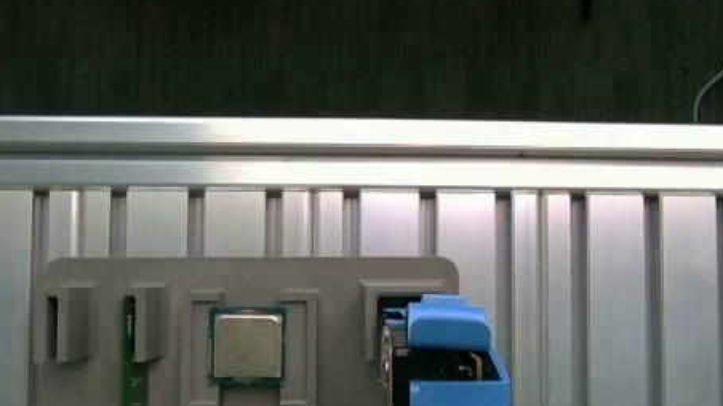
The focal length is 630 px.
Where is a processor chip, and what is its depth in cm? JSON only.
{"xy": [247, 336], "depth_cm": 30.2}
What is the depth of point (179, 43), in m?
1.134
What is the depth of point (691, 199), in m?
0.336
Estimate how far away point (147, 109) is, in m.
1.124
